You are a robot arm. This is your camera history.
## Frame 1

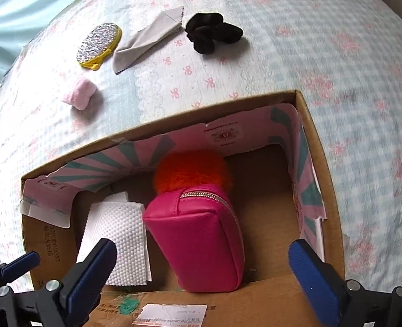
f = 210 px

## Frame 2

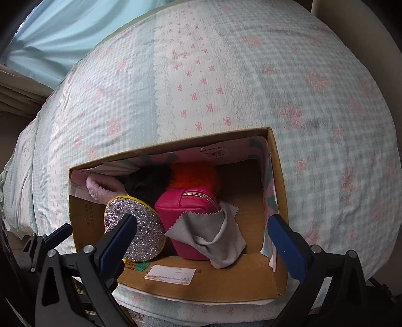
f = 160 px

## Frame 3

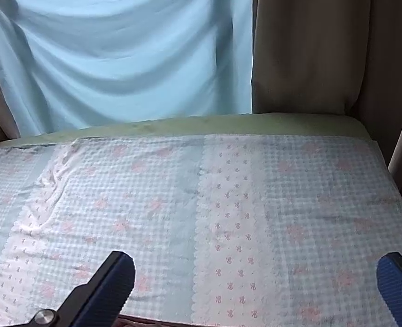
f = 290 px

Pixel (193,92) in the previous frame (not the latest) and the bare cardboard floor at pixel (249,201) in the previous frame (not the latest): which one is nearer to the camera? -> bare cardboard floor at pixel (249,201) in the previous frame (not the latest)
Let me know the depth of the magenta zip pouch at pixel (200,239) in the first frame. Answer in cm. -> 13.9
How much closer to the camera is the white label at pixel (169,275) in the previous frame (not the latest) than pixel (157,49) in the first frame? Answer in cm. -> 11.3
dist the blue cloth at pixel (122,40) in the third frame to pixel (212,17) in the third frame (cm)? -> 35.6
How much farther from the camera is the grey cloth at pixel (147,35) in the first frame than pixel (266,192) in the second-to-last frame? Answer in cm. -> 11.7
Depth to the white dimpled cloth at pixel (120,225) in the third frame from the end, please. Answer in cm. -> 18.6
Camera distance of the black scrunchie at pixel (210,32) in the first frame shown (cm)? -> 21.8
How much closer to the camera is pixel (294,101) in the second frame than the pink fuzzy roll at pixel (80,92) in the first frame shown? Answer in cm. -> 5.6
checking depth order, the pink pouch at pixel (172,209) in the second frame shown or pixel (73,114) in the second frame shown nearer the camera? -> pink pouch at pixel (172,209) in the second frame shown
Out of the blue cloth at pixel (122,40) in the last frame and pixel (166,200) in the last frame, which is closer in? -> pixel (166,200) in the last frame
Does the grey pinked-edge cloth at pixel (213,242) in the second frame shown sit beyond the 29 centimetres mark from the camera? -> No
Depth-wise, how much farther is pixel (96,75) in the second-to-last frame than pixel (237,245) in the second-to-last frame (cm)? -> 17.4
